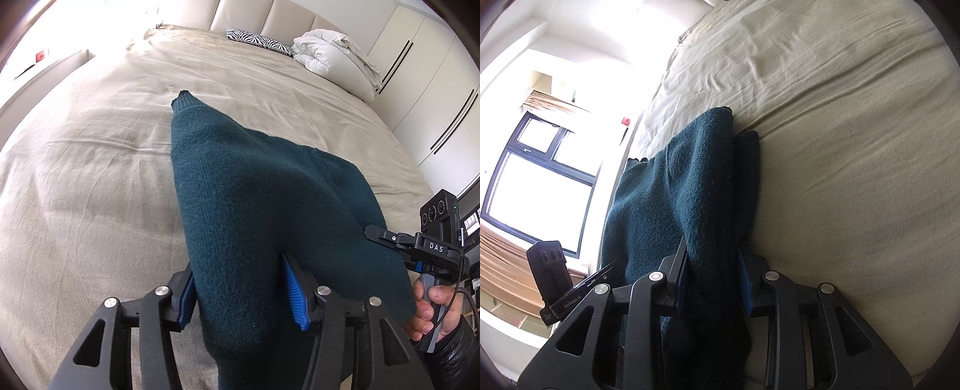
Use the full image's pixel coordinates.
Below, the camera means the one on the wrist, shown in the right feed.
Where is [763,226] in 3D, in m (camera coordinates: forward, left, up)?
(0.120, -0.033, -0.023)

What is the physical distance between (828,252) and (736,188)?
0.259 ft

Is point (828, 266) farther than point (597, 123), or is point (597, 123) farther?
point (597, 123)

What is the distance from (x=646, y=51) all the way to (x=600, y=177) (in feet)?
5.854

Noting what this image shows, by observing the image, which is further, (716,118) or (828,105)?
(716,118)

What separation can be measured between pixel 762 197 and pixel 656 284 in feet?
0.294

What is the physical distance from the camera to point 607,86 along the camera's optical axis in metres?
1.768

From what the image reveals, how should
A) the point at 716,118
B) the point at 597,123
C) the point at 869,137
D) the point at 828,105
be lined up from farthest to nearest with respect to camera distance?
the point at 597,123, the point at 716,118, the point at 828,105, the point at 869,137

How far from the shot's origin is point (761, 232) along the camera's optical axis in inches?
4.70

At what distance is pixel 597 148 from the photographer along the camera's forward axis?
2.313 metres

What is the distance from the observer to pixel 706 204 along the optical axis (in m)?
0.111

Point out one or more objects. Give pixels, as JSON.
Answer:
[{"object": "window", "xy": [539, 192]}]

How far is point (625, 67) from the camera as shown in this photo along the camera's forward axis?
68.63 inches

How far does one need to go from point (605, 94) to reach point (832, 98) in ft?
8.818

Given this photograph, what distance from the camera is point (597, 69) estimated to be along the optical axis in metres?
1.485

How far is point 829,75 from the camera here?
101mm

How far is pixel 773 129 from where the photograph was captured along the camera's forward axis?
136 millimetres

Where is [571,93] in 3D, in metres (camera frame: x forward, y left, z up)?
(1.732, 2.034, 1.410)
